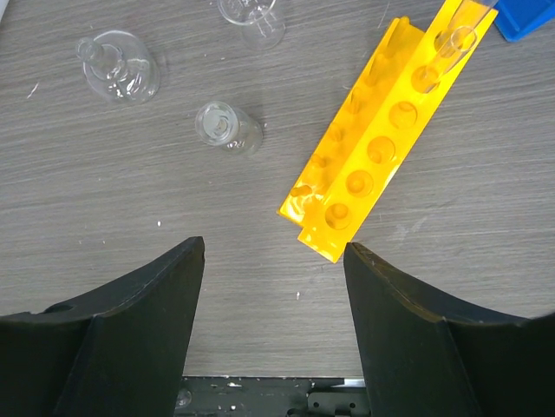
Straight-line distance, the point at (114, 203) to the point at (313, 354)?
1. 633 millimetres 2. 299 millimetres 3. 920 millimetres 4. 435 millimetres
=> 2
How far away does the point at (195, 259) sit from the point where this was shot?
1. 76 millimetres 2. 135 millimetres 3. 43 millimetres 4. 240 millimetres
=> 2
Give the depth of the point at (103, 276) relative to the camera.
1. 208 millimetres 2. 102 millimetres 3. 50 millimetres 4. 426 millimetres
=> 4
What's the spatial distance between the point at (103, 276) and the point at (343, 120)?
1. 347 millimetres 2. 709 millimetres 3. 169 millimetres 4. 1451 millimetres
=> 1
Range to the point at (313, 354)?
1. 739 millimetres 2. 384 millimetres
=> 2
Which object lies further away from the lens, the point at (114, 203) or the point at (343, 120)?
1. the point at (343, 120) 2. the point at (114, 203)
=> 2
